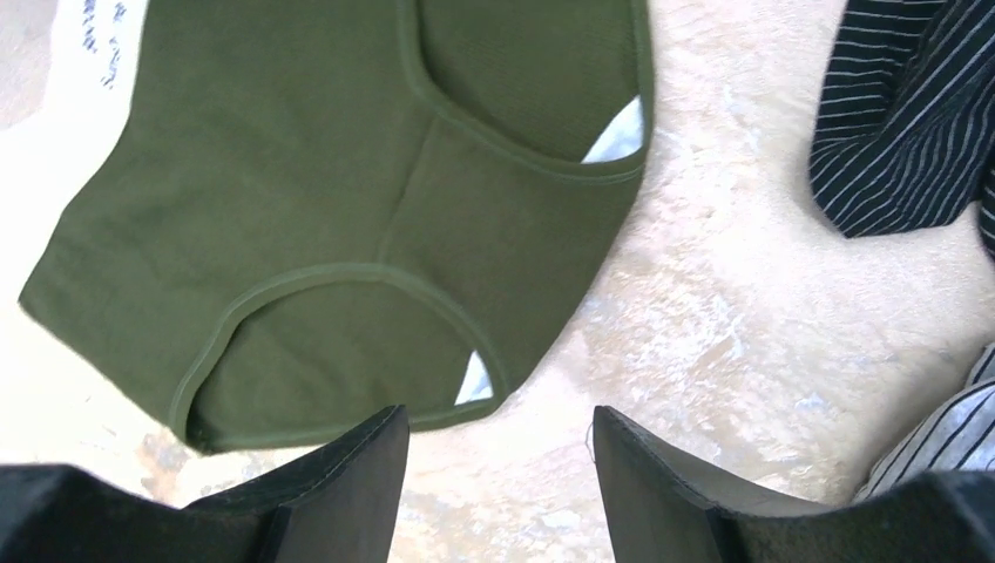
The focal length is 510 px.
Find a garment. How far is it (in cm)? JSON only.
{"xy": [340, 223], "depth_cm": 21.3}
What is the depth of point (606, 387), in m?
0.216
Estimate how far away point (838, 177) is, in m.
0.167
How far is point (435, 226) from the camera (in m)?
0.209
